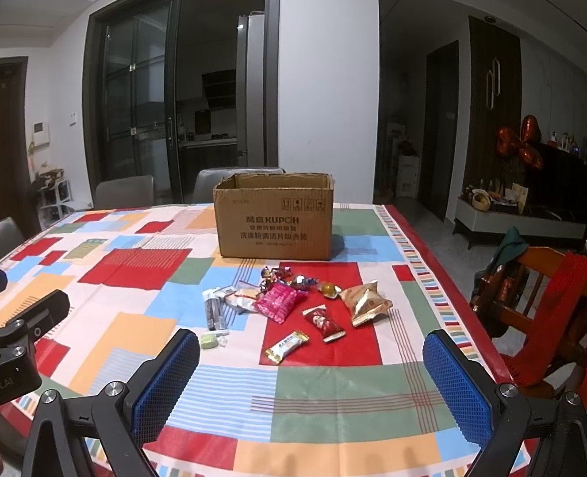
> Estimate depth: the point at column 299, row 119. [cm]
150.2cm from the camera.
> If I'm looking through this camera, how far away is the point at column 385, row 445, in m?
0.202m from the camera.
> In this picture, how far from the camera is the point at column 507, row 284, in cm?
I'd estimate 51.8cm.
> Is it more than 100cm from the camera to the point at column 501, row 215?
Yes
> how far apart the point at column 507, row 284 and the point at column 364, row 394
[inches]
Straight line: 20.5in.
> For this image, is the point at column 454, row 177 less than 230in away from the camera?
Yes
